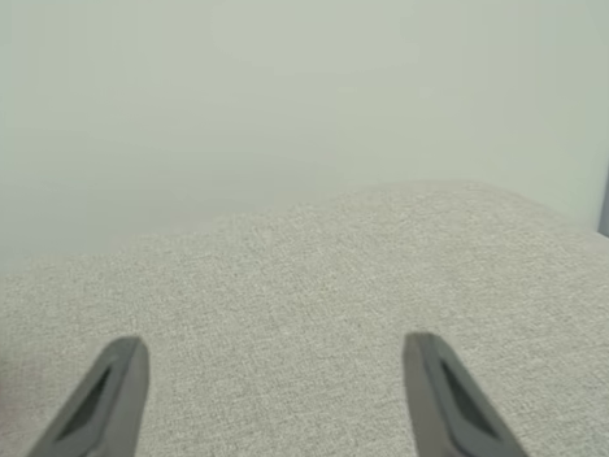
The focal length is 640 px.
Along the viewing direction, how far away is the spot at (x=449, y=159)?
0.883 meters
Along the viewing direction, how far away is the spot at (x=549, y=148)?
0.930 meters
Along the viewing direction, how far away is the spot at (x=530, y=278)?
0.379 meters
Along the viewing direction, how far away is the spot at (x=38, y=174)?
0.722 meters
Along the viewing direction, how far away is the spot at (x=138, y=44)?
0.709 meters
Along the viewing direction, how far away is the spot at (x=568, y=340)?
0.321 meters
